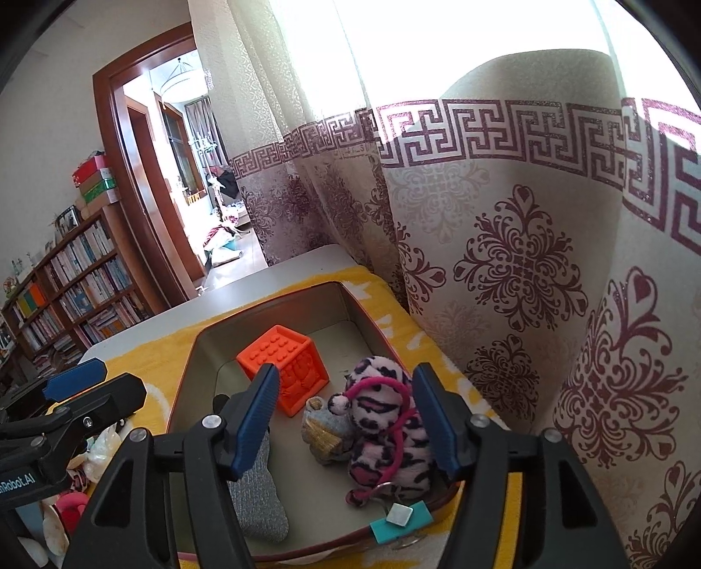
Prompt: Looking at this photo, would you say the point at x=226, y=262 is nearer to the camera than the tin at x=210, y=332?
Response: No

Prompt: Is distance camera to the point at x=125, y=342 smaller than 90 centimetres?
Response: Yes

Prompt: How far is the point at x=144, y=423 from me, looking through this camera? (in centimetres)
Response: 23.6 centimetres

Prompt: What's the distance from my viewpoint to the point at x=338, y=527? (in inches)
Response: 5.0 inches

